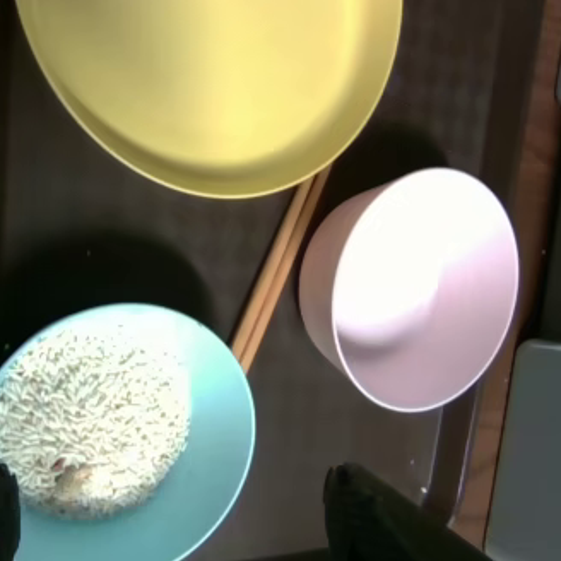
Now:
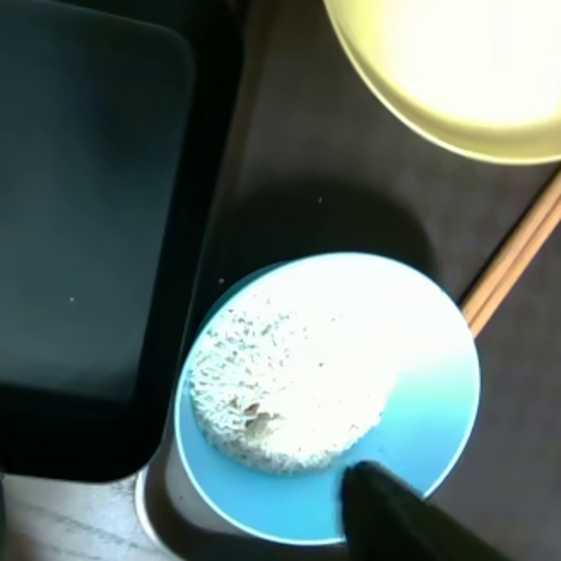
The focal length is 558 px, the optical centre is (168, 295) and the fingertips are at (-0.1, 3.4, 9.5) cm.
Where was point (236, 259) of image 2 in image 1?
[18, 322]
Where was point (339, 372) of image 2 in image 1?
[137, 409]
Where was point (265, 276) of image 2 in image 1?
[47, 333]
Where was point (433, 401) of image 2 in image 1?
[222, 421]
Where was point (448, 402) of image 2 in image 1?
[234, 420]
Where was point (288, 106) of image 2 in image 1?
[39, 170]
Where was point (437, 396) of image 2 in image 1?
[224, 416]
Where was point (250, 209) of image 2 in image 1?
[25, 271]
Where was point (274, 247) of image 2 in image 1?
[52, 305]
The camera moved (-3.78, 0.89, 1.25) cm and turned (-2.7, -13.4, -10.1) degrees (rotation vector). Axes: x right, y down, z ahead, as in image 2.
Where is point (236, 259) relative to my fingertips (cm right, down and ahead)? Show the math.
Match in image 1: (18, 322)
Lens distortion: small
Corrected for the turn = (18, 322) rotated by (2.7, 13.4, 10.1) degrees = (151, 281)
Parallax in x = 151 - 236 = -85 px
Pixels from centre = 151 - 168 = -17 px
Depth = (focal length · move right - pixels from centre · move ahead) / parallax = (558 · (-3.78) - (-17) · 1.25) / (-85) = (-2109.24 - (-21.25)) / (-85) = -2087.99 / (-85) = 24.6 cm
Right of the camera = (x - centre x) · depth / focal length = (236 - 168) · 24.6 / 558 = 3.0 cm
Down from the camera = (y - centre y) · depth / focal length = (259 - 295) · 24.6 / 558 = -1.6 cm
Offset = (right, down, depth) - fingertips = (3.0, -1.6, 24.6) - (-0.1, 3.4, 9.5) = (3.1, -5.0, 15.1) cm
Would the fingertips close on that exact spot? no
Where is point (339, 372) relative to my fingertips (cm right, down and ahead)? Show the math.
Match in image 1: (137, 409)
Lens distortion: small
Corrected for the turn = (137, 409) rotated by (2.7, 13.4, 10.1) degrees = (250, 387)
Parallax in x = 250 - 339 = -89 px
Pixels from centre = 250 - 168 = 82 px
Depth = (focal length · move right - pixels from centre · move ahead) / parallax = (558 · (-3.78) - 82 · 1.25) / (-89) = (-2109.24 - 102.5) / (-89) = -2211.74 / (-89) = 24.9 cm
Right of the camera = (x - centre x) · depth / focal length = (339 - 168) · 24.9 / 558 = 7.6 cm
Down from the camera = (y - centre y) · depth / focal length = (372 - 295) · 24.9 / 558 = 3.4 cm
Offset = (right, down, depth) - fingertips = (7.6, 3.4, 24.9) - (-0.1, 3.4, 9.5) = (7.7, 0.0, 15.4) cm
Would the fingertips close on that exact spot? no
